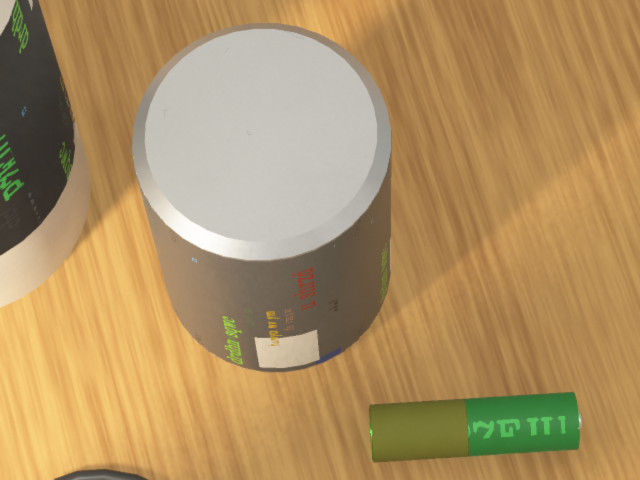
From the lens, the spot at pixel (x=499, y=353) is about 73.0 centimeters away.
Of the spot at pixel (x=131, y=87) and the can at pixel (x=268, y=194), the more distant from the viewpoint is the spot at pixel (x=131, y=87).
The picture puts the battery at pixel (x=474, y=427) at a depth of 70.3 centimeters.
